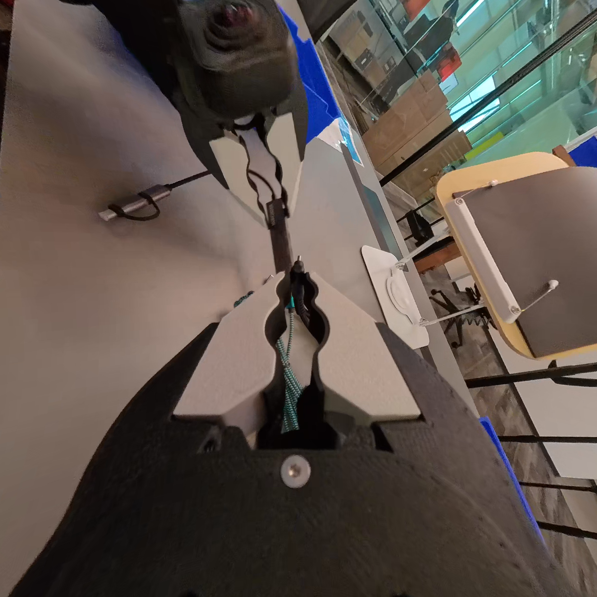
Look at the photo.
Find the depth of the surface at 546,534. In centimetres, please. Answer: It's about 246.1 cm away.
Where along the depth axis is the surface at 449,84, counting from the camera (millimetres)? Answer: It's 4644 mm away.
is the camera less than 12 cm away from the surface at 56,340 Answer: No
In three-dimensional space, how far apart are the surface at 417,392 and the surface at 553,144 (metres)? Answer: Around 5.667 m, point to point.
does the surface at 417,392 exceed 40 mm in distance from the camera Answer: Yes
